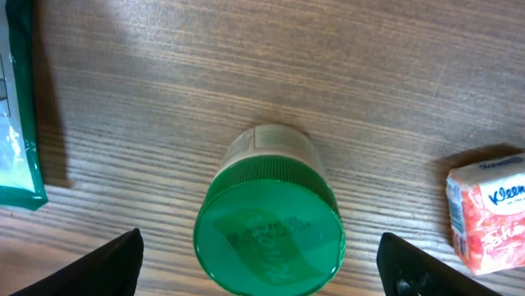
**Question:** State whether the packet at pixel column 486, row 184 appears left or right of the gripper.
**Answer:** Right.

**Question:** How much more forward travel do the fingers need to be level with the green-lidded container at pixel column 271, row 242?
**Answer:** 1.3 centimeters.

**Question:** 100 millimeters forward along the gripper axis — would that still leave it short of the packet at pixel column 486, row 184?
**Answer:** Nope.

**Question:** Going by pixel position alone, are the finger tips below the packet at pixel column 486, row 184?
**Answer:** Yep.

